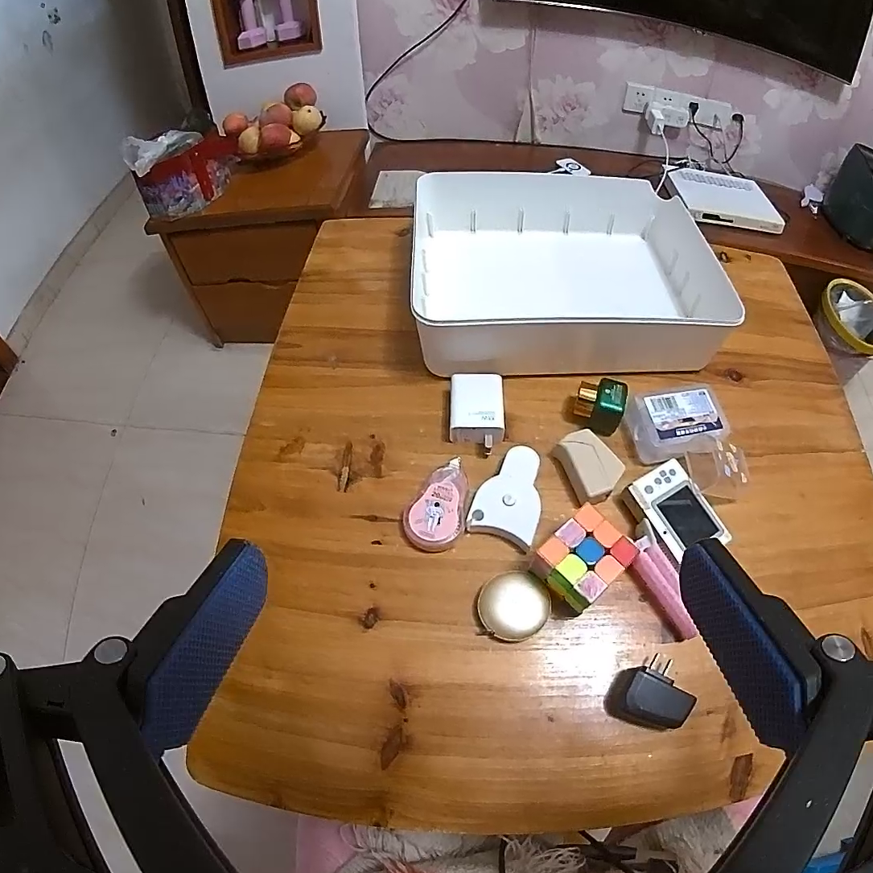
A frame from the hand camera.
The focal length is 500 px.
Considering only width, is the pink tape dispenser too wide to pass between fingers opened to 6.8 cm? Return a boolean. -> False
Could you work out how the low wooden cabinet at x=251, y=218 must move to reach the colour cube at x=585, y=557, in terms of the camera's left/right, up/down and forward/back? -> Right: 54.5 cm, down: 49.8 cm, back: 62.3 cm.
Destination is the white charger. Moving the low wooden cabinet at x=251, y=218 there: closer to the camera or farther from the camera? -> Closer.
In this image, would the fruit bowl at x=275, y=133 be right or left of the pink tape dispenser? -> Left.
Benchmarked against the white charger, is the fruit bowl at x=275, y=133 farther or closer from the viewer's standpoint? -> Farther.
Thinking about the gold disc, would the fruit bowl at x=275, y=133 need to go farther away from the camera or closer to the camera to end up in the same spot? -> Closer.
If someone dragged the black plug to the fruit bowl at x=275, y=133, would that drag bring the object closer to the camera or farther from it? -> Farther.
